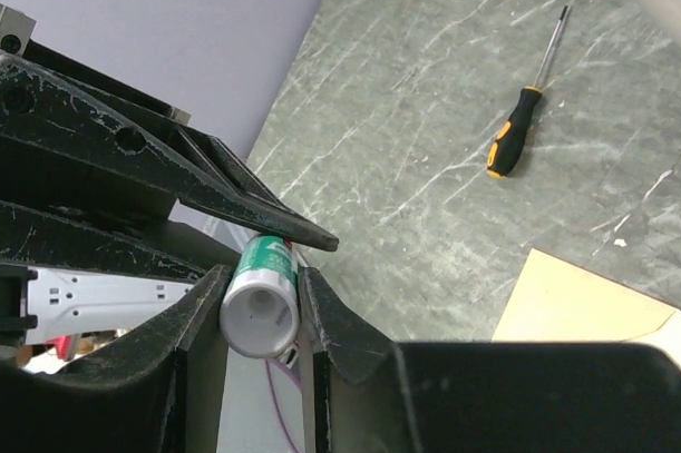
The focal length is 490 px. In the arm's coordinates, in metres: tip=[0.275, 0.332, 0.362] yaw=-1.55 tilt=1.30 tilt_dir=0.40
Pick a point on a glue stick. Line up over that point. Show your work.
Glue stick: pixel (261, 302)
Going straight down, the gripper lands at: (658, 305)
Error right in the picture ≈ 0.025 m (measured in the arm's xy plane; from this camera angle, the point appears left of the landing spot)
Error up in the picture ≈ -0.011 m
Picture right, in the arm's axes = (cos(yaw), sin(yaw)) = (cos(-1.55), sin(-1.55)) = (0.021, -1.000)
Picture up, in the arm's axes = (-sin(yaw), cos(yaw)) = (1.000, 0.021)
Move = error right × picture right + error up × picture up = 0.025 × (0.021, -1.000) + (-0.011) × (1.000, 0.021) = (-0.010, -0.025) m
New position = tip + move = (0.275, 0.332) + (-0.010, -0.025) = (0.265, 0.307) m
Distance to move = √((-0.010)² + (-0.025)²) = 0.027 m
Lined up before the move (within 0.02 m)? 0.027 ≥ 0.02, so no
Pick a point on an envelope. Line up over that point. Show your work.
Envelope: pixel (566, 305)
Going straight down, the gripper lands at: (658, 305)
Error right in the picture ≈ -0.064 m
Error up in the picture ≈ 0.003 m
Picture right, in the arm's axes = (cos(yaw), sin(yaw)) = (cos(-1.55), sin(-1.55)) = (0.021, -1.000)
Picture up, in the arm's axes = (-sin(yaw), cos(yaw)) = (1.000, 0.021)
Move = error right × picture right + error up × picture up = -0.064 × (0.021, -1.000) + 0.003 × (1.000, 0.021) = (0.002, 0.064) m
New position = tip + move = (0.275, 0.332) + (0.002, 0.064) = (0.277, 0.396) m
Distance to move = √(0.002² + 0.064²) = 0.064 m
Lined up before the move (within 0.02 m)? 0.064 ≥ 0.02, so no
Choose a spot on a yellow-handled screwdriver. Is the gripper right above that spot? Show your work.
Yellow-handled screwdriver: pixel (511, 137)
Going straight down, the gripper lands at: (658, 305)
Error right in the picture ≈ -0.081 m
Error up in the picture ≈ 0.152 m
Picture right, in the arm's axes = (cos(yaw), sin(yaw)) = (cos(-1.55), sin(-1.55)) = (0.021, -1.000)
Picture up, in the arm's axes = (-sin(yaw), cos(yaw)) = (1.000, 0.021)
Move = error right × picture right + error up × picture up = -0.081 × (0.021, -1.000) + 0.152 × (1.000, 0.021) = (0.150, 0.084) m
New position = tip + move = (0.275, 0.332) + (0.150, 0.084) = (0.425, 0.416) m
Distance to move = √(0.150² + 0.084²) = 0.172 m
Lined up (within 0.02 m)? 0.172 ≥ 0.02, so no
